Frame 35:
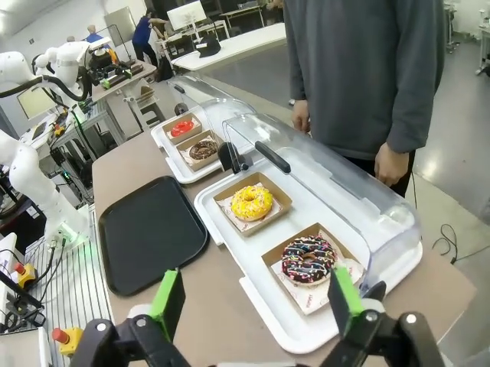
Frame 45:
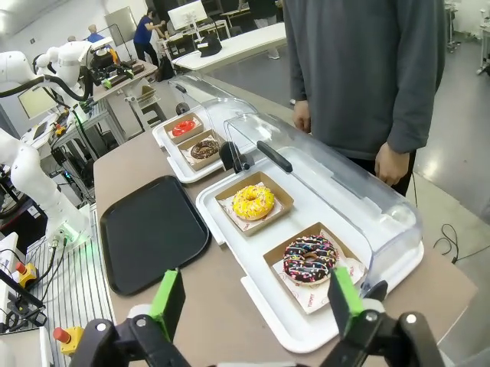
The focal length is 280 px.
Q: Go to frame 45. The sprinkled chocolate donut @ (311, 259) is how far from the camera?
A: about 44.9 cm
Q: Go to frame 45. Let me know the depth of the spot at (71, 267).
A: about 83.9 cm
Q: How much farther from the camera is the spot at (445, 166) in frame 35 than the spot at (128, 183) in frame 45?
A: 70.3 cm
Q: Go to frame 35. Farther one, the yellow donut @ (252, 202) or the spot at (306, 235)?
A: the yellow donut @ (252, 202)
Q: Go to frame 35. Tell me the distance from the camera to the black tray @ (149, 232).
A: about 64.7 cm
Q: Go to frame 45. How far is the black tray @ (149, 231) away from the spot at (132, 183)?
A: about 25.0 cm
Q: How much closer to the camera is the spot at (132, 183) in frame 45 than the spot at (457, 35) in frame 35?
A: 233.5 cm
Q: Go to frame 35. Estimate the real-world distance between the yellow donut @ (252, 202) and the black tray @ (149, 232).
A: about 27.0 cm
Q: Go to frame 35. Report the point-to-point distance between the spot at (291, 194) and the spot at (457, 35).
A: about 509.8 cm
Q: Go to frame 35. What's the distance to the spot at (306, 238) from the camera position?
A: about 47.9 cm
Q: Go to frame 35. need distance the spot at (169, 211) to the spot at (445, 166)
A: about 179.2 cm
